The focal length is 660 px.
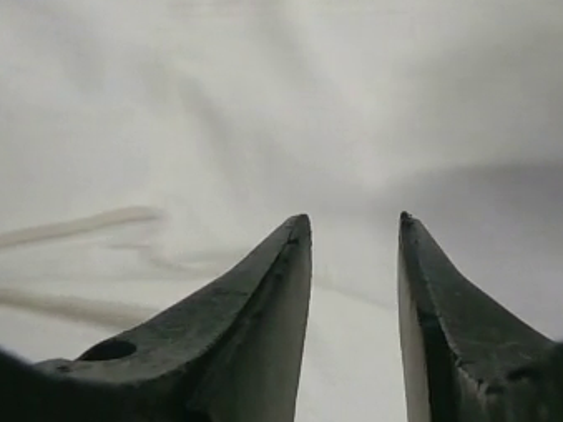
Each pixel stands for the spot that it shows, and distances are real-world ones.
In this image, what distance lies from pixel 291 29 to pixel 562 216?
0.100 m

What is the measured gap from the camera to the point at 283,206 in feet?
0.729

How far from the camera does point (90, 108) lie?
0.788 feet

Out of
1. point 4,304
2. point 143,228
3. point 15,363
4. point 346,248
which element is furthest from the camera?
point 4,304

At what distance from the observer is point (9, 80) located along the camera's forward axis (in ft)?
0.821

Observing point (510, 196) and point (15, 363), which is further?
point (510, 196)

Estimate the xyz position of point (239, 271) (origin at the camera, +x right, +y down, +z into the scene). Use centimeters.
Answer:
(-0.7, 1.0, 11.4)

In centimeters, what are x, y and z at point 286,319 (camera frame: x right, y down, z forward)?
(0.1, 1.9, 11.8)

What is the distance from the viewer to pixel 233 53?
0.210 meters

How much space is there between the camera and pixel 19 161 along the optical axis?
26.2 centimetres

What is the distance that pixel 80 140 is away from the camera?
24.7 cm

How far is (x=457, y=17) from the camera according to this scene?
178 millimetres

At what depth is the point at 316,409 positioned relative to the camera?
0.246 meters

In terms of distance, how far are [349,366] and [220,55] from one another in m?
0.115

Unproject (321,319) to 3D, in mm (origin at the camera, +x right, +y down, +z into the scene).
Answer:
(14, 38, 232)

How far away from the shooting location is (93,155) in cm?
24.6

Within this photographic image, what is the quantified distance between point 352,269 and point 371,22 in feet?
0.268

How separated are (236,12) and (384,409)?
0.145 meters

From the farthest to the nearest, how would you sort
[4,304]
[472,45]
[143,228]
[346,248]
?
[4,304]
[143,228]
[346,248]
[472,45]

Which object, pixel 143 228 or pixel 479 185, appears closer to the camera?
pixel 479 185

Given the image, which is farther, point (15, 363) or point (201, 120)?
point (201, 120)

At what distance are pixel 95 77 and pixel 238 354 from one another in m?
0.176

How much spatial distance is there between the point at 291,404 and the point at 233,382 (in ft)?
0.177
